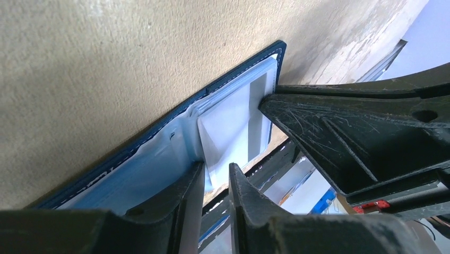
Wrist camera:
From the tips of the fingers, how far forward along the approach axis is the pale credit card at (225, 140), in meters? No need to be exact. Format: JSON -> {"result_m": 0.01}
